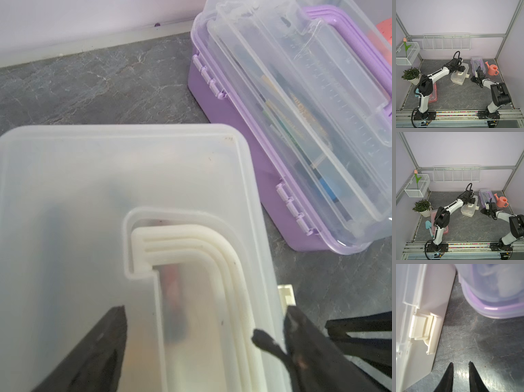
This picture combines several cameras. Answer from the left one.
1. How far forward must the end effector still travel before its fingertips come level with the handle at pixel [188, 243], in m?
0.033 m
